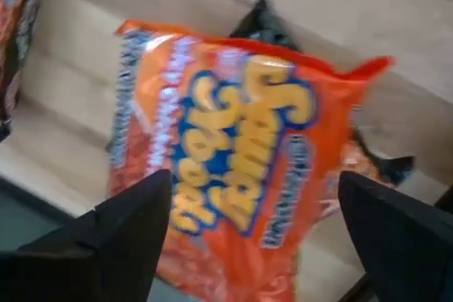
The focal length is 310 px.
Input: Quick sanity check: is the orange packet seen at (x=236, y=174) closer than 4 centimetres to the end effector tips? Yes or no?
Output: Yes.
